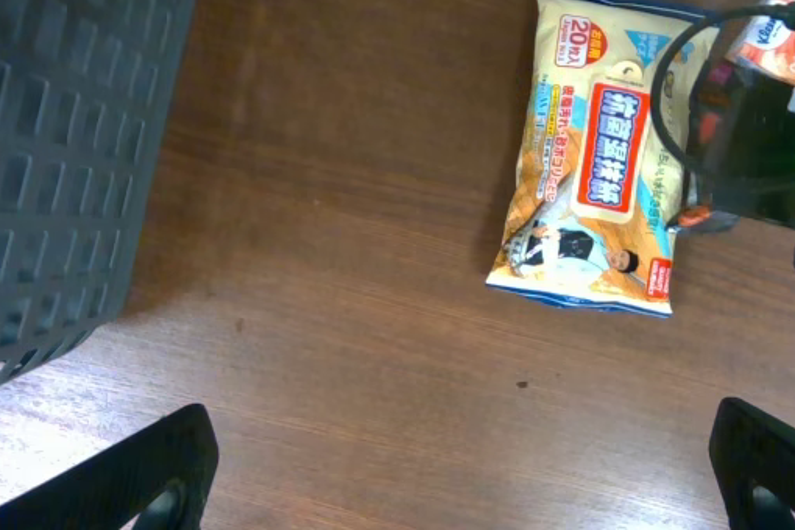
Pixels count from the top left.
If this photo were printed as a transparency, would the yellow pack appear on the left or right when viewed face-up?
right
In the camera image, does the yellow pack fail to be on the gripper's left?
yes
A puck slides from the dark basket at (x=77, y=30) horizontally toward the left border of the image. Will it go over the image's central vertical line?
no
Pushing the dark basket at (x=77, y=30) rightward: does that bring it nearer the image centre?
yes
